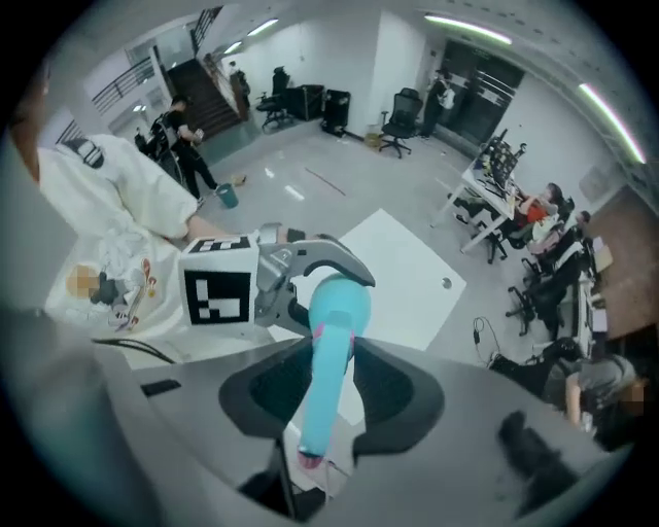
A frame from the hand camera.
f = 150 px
further back: point (344, 157) or point (356, 401) ... Point (344, 157).
depth at point (254, 162) ... 2.33 metres.
nearer of point (247, 175) and point (330, 231) ... Point (330, 231).
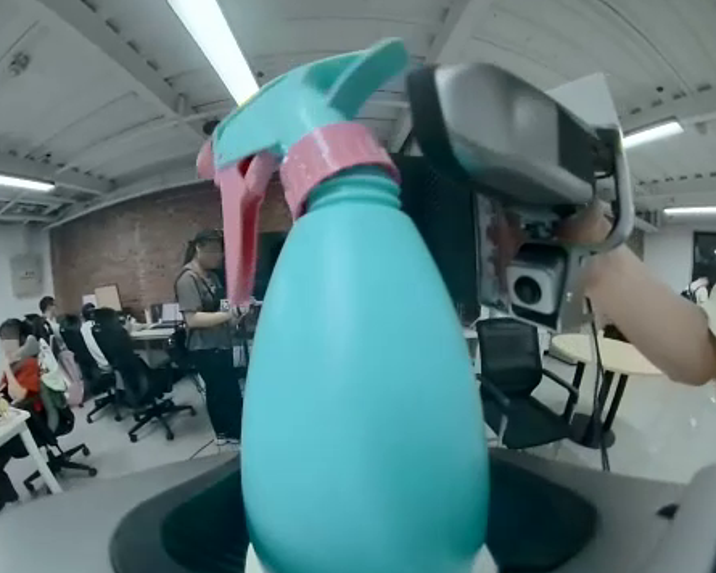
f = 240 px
further back: point (316, 226) or point (179, 266) ... Point (179, 266).
depth at point (275, 462) ... 0.05 metres.
nearer of point (483, 440) and point (152, 269) ... Point (483, 440).
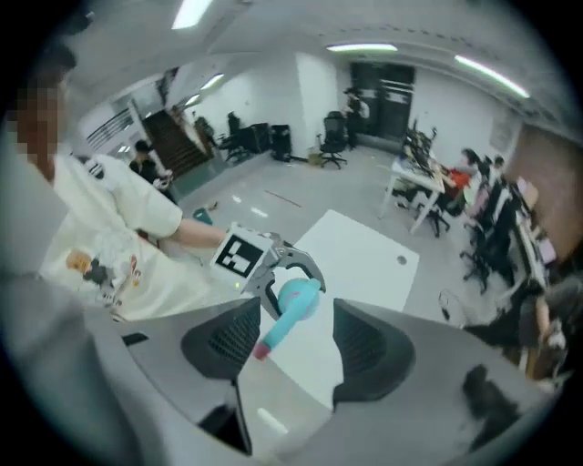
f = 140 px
further back: point (343, 212) or point (185, 160) ... Point (185, 160).
depth at point (294, 211) ... 2.05 metres.
nearer of point (197, 131) and point (386, 245) ... Point (386, 245).
